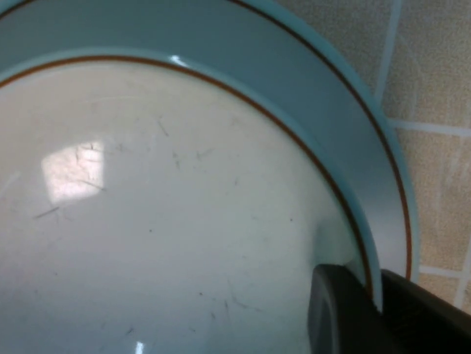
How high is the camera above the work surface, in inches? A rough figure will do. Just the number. 6
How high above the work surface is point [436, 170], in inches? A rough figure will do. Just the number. 0
